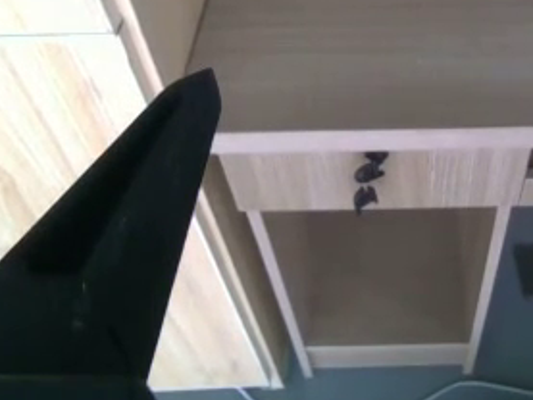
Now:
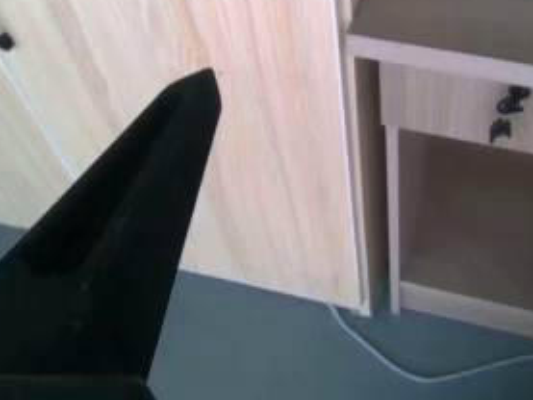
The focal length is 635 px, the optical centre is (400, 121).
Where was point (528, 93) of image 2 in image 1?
[385, 156]
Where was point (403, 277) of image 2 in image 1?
[307, 343]
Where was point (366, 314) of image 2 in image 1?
[278, 386]
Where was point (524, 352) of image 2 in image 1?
[448, 383]
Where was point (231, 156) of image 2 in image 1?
hidden
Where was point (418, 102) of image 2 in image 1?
[272, 185]
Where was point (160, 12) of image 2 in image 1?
out of view
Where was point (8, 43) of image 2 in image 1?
out of view
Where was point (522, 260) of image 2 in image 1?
[427, 291]
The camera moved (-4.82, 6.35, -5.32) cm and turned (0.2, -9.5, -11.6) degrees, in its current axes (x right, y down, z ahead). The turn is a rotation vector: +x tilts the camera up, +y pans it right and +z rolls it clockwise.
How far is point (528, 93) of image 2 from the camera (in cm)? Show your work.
In image 1: (385, 156)
Lens distortion: small
With the camera's turn undone = (385, 156) rotated by (-0.2, 9.5, 11.6) degrees = (483, 165)
Disparity in y = 165 − 93 = 72 px
Pixels from centre = 165 − 121 = 44 px
Depth = (focal length × move down − pixels from centre × move ahead) / disparity = (635 × 6.35 − 44 × (-5.32)) / 72 = (4032.25 − (-234.08)) / 72 = 4266.33 / 72 = 59.3 cm
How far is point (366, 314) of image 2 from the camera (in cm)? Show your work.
In image 1: (278, 386)
Lens distortion: small
With the camera's turn undone = (278, 386) rotated by (-0.2, 9.5, 11.6) degrees = (334, 363)
Disparity in y = 363 − 314 = 49 px
Pixels from centre = 363 − 121 = 242 px
Depth = (focal length × move down − pixels from centre × move ahead) / disparity = (635 × 6.35 − 242 × (-5.32)) / 49 = (4032.25 − (-1287.44)) / 49 = 5319.69 / 49 = 108.6 cm
